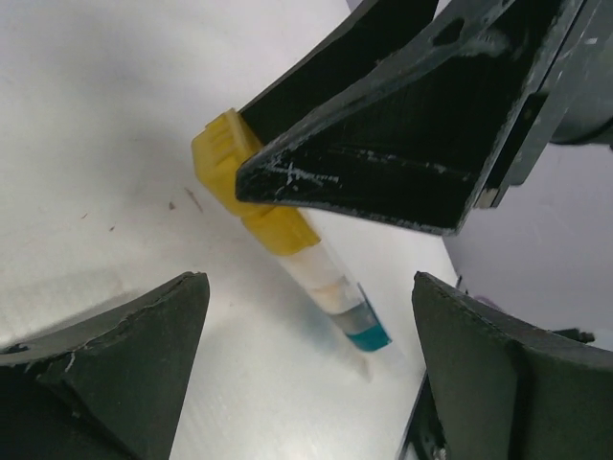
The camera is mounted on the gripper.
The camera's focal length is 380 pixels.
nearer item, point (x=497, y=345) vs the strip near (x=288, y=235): point (x=497, y=345)
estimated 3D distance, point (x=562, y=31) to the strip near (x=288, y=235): 11 cm
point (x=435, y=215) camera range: 13 cm
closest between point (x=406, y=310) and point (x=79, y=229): point (x=79, y=229)
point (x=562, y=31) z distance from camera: 9 cm
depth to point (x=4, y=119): 14 cm
